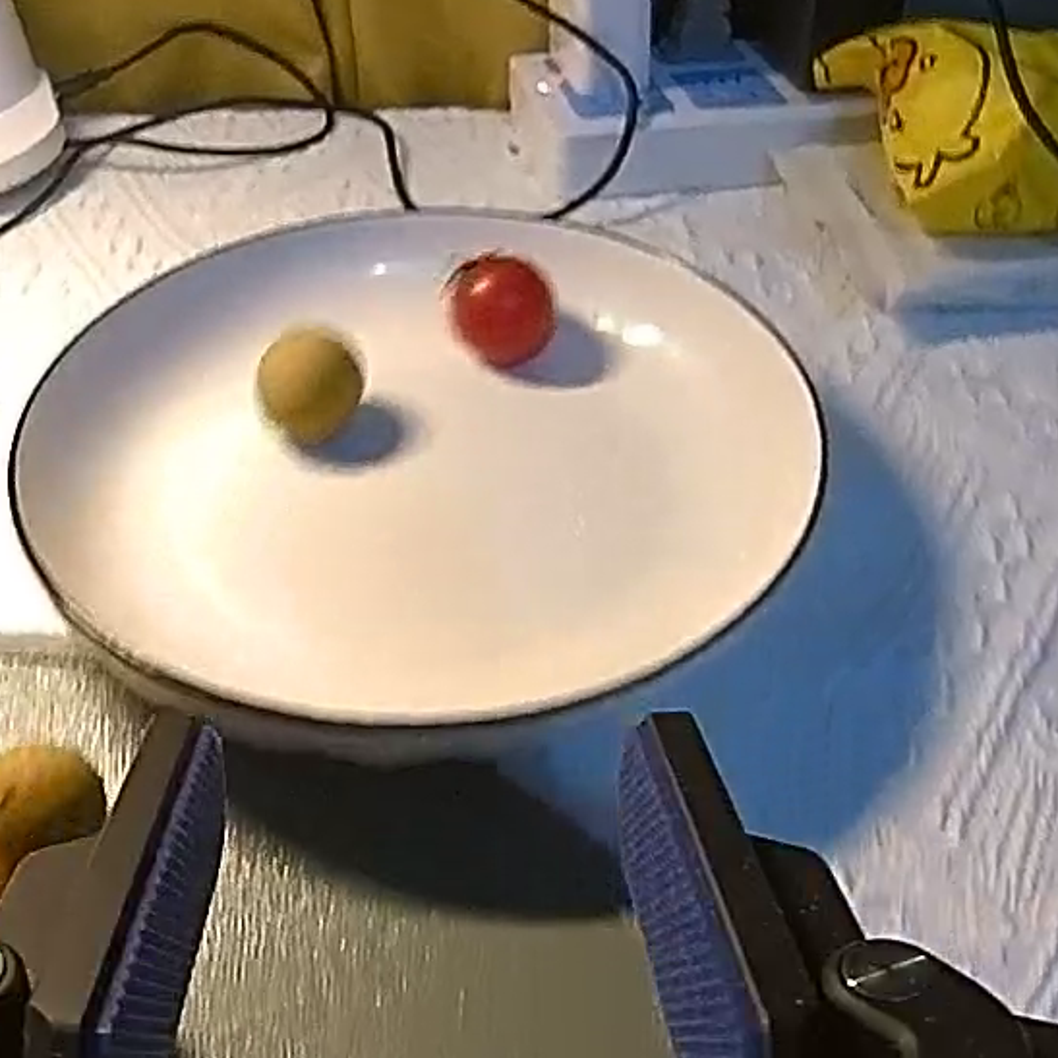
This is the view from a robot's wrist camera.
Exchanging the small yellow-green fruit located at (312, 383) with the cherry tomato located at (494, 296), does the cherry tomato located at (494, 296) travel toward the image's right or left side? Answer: left
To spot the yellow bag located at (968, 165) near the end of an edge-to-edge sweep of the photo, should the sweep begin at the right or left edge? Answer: left
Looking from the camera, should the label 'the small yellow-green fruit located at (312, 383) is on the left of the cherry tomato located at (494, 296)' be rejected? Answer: no
